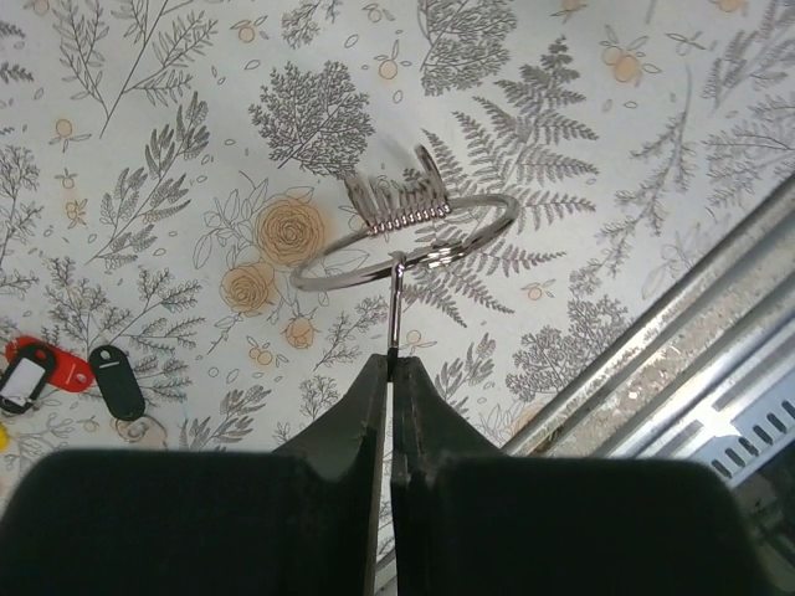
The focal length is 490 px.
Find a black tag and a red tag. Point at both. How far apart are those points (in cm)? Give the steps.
Black tag: pixel (117, 384), depth ≈ 28.1 cm
Red tag: pixel (72, 375), depth ≈ 27.9 cm
Gap across the image ≈ 2.6 cm
Depth gap = 28.1 − 27.9 = 0.2 cm
Straight-line distance = √(gap across the image² + depth gap²) = √(2.6² + 0.2²) = 2.6 cm
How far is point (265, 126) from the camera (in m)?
0.25
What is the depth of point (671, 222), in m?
0.27
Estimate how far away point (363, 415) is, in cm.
9.3
